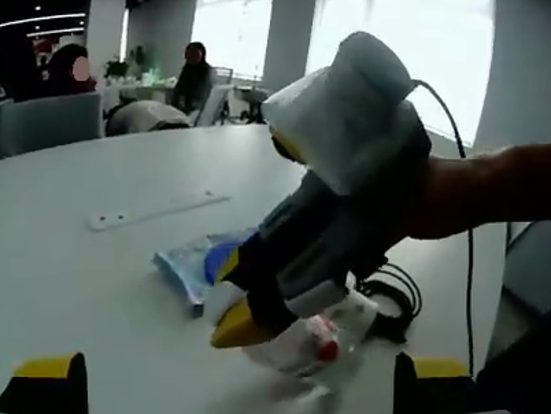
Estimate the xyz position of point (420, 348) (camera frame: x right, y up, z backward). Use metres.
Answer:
(0.183, -0.173, -0.299)

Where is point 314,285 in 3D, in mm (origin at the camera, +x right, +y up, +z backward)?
(21, -41, -149)

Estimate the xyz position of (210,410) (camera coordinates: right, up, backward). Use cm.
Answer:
(-5.7, -18.7, -21.6)

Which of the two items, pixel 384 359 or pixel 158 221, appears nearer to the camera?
pixel 384 359

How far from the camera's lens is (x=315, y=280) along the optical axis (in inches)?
5.87

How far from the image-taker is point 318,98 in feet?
0.417

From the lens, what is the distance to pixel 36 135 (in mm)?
838

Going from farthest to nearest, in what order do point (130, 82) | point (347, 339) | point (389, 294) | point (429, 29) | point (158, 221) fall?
point (130, 82) → point (429, 29) → point (158, 221) → point (389, 294) → point (347, 339)

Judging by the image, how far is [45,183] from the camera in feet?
1.807

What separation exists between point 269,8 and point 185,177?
3.344m

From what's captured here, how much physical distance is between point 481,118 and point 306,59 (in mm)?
1872

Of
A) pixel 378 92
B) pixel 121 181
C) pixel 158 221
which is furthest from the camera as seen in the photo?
pixel 121 181

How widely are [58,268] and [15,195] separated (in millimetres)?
355

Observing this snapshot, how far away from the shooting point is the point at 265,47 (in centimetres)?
321.8

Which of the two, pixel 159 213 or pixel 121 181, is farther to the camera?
pixel 121 181

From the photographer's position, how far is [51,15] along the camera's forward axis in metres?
3.290

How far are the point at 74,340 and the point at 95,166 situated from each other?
1.788ft

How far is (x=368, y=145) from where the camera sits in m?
0.130

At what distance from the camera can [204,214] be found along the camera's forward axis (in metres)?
0.514

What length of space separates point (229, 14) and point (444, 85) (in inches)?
122.85

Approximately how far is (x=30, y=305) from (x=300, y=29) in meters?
3.279

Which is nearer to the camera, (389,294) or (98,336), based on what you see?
(98,336)

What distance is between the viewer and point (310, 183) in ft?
0.651
